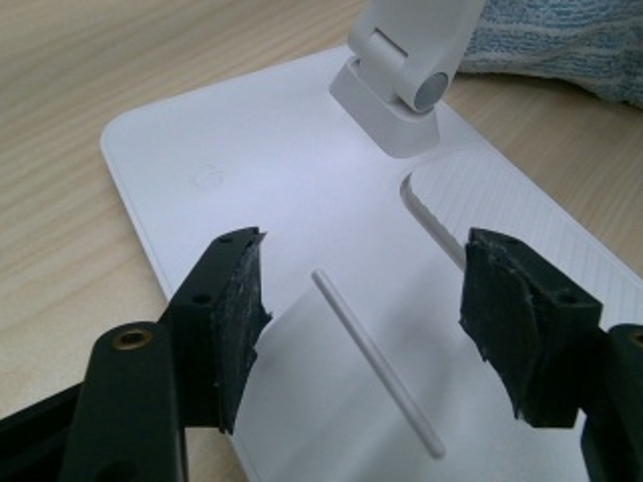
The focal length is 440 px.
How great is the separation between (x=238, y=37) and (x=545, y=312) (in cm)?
20.0

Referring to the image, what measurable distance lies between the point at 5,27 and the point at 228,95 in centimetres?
12.9

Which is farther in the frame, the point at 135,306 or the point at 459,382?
the point at 135,306

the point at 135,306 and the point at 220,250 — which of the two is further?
the point at 135,306

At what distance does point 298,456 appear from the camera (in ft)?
0.318

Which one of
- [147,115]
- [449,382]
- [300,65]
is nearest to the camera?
[449,382]

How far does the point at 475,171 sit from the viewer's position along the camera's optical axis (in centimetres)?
14.4

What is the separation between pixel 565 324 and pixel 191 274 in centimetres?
6.2

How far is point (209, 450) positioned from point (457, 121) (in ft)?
0.450

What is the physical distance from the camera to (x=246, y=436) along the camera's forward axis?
9.9cm

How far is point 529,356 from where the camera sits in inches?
2.88

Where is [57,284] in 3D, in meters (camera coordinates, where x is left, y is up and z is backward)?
(0.079, -0.013, -0.131)

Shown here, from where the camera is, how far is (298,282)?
0.121 meters

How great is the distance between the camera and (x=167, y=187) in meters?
0.138

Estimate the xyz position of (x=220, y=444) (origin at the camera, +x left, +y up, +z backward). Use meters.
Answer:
(0.025, -0.050, -0.106)

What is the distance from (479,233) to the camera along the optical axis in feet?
0.308

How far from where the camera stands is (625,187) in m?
0.175

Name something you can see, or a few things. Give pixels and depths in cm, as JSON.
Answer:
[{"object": "post", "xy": [404, 85], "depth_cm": 13.5}]
